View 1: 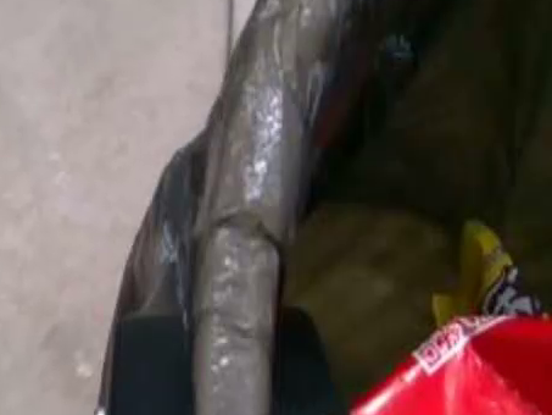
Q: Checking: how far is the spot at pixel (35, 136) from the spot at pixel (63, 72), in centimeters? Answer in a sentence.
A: As the crow flies, the spot at pixel (35, 136) to the spot at pixel (63, 72) is 13.2 centimetres.
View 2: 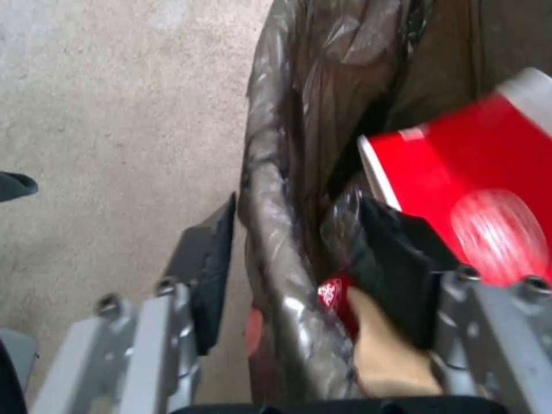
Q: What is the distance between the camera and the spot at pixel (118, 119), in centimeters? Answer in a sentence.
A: From where the picture was taken, the spot at pixel (118, 119) is about 42.7 centimetres away.
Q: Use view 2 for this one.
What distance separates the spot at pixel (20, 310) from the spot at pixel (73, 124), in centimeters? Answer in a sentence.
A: Taking depth into account, the spot at pixel (20, 310) and the spot at pixel (73, 124) are 20.7 centimetres apart.
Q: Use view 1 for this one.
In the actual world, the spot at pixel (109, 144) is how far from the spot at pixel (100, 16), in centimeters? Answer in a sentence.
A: From the spot at pixel (109, 144) to the spot at pixel (100, 16) it is 29.2 centimetres.
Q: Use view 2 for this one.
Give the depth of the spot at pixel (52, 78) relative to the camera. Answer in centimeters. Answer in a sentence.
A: Along the camera's viewing axis, the spot at pixel (52, 78) is 44.8 centimetres out.
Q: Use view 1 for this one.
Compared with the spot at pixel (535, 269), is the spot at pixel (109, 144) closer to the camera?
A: No
